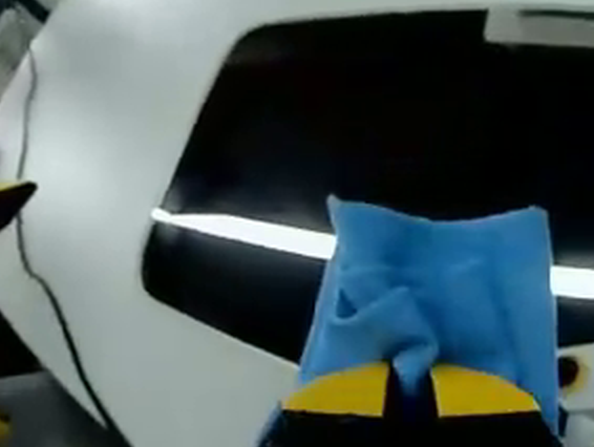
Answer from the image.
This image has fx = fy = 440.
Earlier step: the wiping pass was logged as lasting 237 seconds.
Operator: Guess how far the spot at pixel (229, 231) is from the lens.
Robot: approx. 19.2 centimeters
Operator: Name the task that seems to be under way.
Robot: Wiping a glossy black surface
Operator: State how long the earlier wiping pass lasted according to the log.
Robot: The earlier wiping pass lasted 237 seconds.
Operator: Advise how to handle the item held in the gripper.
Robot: Grip the cloth firmly in its bunched middle and keep it flat against the surface with light pressure.
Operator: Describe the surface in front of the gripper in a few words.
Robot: A glossy black panel with a white surround
